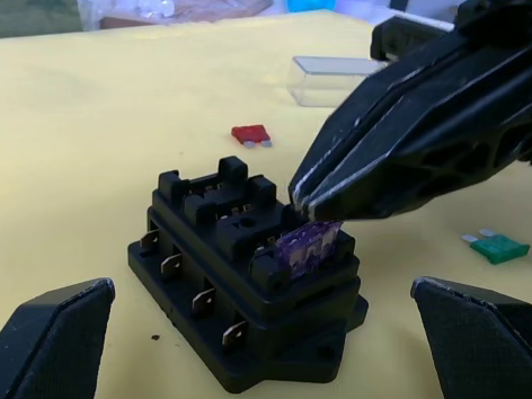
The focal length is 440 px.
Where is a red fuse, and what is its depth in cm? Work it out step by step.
Location: (249, 133)
Opposite edges: (232, 137), (268, 134)
Size in pixels = √((268 - 232)² + (137 - 134)²) = 36 px
True size ≈ 2.1 cm
Distance from the camera = focal length × true size / size in pixels = 440 × 2.1 / 36 = 25.7 cm
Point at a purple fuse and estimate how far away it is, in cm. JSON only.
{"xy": [304, 249], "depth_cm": 11.2}
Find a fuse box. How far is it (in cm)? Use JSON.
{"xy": [245, 287], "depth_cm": 11.4}
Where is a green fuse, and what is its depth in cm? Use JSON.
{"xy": [496, 249], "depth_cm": 16.8}
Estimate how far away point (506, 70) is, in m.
0.090
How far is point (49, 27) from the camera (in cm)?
43.0
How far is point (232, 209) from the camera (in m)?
0.138
